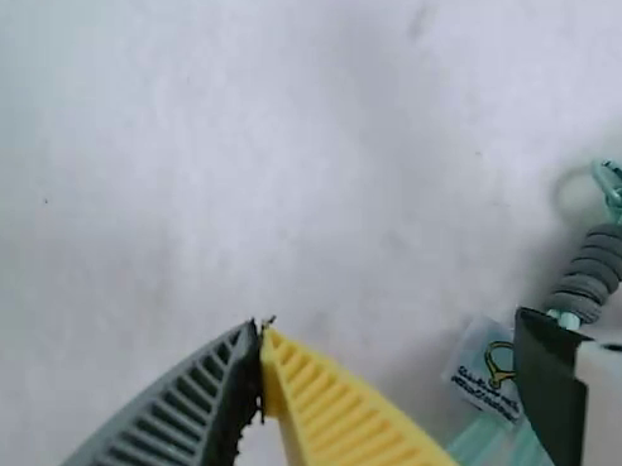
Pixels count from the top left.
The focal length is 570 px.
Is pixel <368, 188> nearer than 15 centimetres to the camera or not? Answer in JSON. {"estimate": false}
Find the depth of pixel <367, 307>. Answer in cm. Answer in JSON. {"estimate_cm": 18.2}
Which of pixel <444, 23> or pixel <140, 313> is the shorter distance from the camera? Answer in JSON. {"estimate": "pixel <140, 313>"}
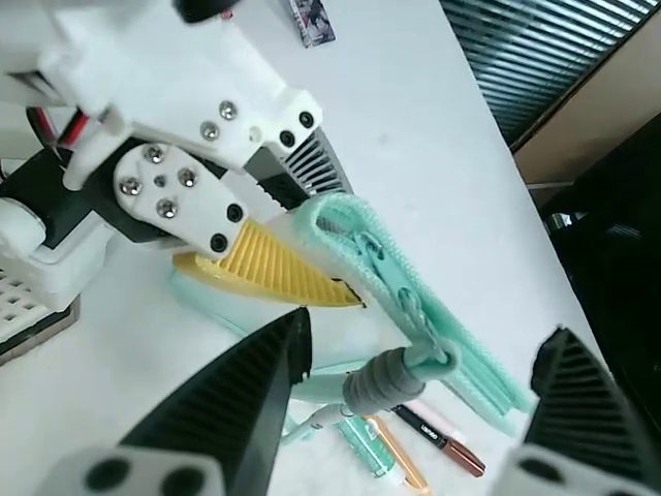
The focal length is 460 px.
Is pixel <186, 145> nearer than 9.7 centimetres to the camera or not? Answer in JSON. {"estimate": false}
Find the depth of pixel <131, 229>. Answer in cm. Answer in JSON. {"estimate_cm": 13.5}
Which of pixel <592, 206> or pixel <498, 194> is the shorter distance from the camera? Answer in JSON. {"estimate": "pixel <498, 194>"}
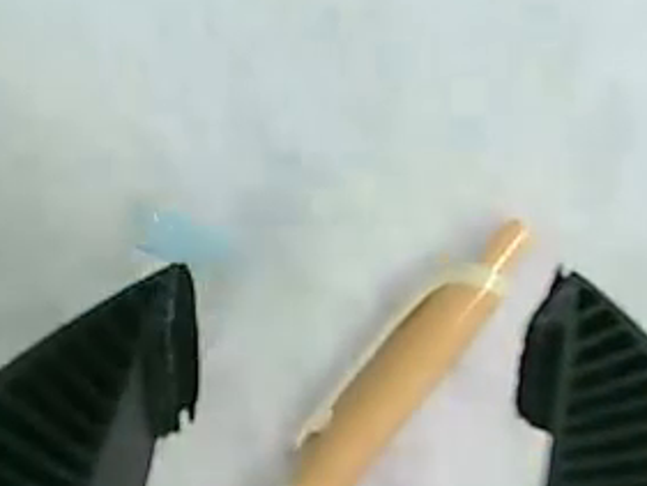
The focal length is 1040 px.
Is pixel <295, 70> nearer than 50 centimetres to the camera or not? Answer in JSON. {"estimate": true}
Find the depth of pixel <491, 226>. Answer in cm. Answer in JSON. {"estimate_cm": 21.3}
